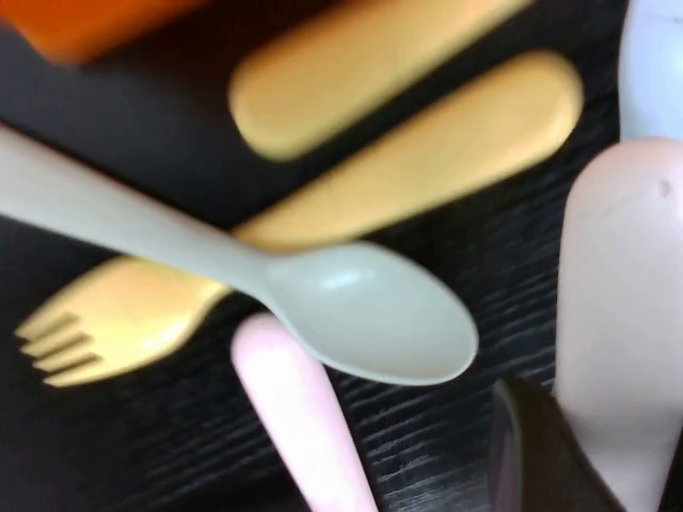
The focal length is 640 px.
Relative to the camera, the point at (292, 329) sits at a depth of 17.6 cm.
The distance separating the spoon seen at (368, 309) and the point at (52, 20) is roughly 11.1 cm.
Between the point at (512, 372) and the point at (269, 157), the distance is 8.9 cm.
